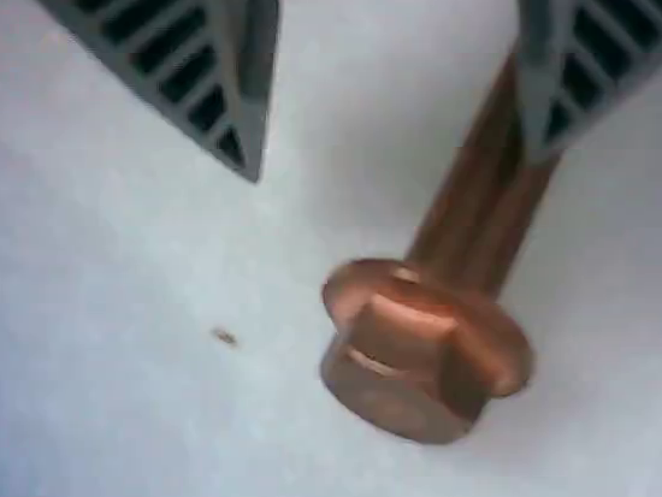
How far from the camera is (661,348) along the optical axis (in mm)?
152

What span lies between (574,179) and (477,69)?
0.122ft

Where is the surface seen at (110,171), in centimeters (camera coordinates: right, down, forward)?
(-6.0, -2.1, 15.0)

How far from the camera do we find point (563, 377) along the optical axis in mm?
158

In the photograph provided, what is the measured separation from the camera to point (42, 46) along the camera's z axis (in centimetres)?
14.1

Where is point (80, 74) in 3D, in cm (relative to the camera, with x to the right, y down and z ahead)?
(-6.4, -4.5, 14.2)

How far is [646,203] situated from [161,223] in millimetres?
128

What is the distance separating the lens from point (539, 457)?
16.9 cm

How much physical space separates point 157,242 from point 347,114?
6.5 cm

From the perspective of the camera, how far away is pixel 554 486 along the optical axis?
0.561 ft

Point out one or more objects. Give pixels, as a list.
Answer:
- copper bolt (439,325)

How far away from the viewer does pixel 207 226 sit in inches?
6.02

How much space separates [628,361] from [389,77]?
0.343ft

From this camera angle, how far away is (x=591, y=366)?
15.6 centimetres

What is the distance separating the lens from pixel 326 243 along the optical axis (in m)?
0.15
